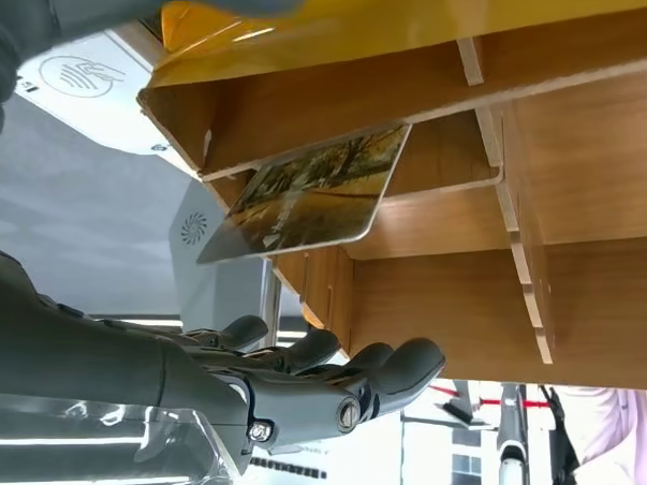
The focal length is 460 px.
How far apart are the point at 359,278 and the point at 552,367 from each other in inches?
3.90

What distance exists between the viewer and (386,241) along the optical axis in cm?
23.5

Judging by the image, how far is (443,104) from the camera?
11.6cm

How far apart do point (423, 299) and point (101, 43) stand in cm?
18.0

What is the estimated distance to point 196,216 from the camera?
1.230 m

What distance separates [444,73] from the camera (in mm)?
119

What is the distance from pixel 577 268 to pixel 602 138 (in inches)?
2.45

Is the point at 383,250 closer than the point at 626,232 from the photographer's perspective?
No

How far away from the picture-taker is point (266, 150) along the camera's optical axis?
0.481ft

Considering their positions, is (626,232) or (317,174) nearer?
(317,174)

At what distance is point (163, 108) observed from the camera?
0.490ft

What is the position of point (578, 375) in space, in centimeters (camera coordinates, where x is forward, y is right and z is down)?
(18.8, 10.2, 5.3)

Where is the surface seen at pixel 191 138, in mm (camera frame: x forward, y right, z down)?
(158, -46, -36)

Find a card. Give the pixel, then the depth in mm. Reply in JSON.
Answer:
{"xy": [310, 193], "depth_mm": 121}

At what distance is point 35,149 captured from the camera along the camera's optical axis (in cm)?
201.8

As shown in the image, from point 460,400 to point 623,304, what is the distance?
130.04 inches

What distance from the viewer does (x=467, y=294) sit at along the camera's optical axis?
0.723ft

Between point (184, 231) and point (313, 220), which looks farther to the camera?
point (184, 231)
